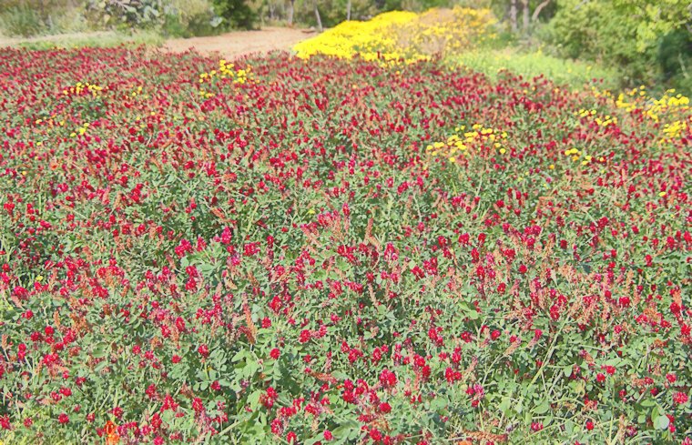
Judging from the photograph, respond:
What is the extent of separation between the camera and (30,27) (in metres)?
22.4

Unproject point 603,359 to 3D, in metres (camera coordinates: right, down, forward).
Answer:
(1.41, 0.75, 3.00)

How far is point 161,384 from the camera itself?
3.05 meters

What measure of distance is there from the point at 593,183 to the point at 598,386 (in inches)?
98.8

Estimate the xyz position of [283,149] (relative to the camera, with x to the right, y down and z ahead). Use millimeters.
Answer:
(-672, -785, 5891)

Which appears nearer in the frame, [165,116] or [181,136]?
[181,136]

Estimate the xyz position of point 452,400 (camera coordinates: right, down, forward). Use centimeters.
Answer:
(51, 86, 264)

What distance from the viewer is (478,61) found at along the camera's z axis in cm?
1325

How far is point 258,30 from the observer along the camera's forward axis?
2652cm

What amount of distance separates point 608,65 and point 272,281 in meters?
13.6

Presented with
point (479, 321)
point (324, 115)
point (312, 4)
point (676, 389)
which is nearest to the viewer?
point (676, 389)

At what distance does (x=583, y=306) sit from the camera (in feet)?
10.3

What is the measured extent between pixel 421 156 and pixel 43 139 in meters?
4.45

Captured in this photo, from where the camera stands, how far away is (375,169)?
192 inches

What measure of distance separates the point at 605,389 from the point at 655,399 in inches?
9.7

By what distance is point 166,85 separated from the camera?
9.26 metres

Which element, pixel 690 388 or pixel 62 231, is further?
pixel 62 231

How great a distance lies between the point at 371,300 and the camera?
3486 millimetres

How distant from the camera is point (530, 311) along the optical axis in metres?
3.05

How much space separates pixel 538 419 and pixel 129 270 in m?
2.87

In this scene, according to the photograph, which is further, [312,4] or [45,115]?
[312,4]

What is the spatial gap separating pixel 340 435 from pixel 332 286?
1014mm

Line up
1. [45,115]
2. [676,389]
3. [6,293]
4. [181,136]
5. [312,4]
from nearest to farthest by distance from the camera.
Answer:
[676,389], [6,293], [181,136], [45,115], [312,4]
